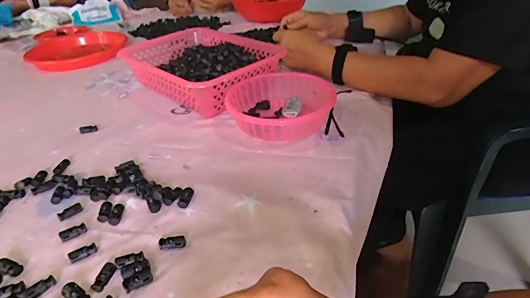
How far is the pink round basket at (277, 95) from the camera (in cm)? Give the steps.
Endpoints: (224, 101), (336, 101)
True size ≈ 18.4 cm
Size in pixels = 336 - 224 = 112 px
Focal length ≈ 360 px
Distance from the camera = focal length × true size / size in pixels = 360 × 18.4 / 112 = 59.1 cm
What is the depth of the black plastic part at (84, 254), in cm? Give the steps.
Endpoints: (68, 259), (97, 246)
True size ≈ 3.3 cm
Size in pixels = √((97 - 68)² + (259 - 246)²) = 32 px
Distance from the camera = focal length × true size / size in pixels = 360 × 3.3 / 32 = 37.1 cm
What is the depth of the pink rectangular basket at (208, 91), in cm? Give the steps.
Endpoints: (118, 55), (285, 51)
True size ≈ 33.3 cm
Size in pixels = √((285 - 118)² + (55 - 51)²) = 167 px
Distance from the camera = focal length × true size / size in pixels = 360 × 33.3 / 167 = 71.8 cm
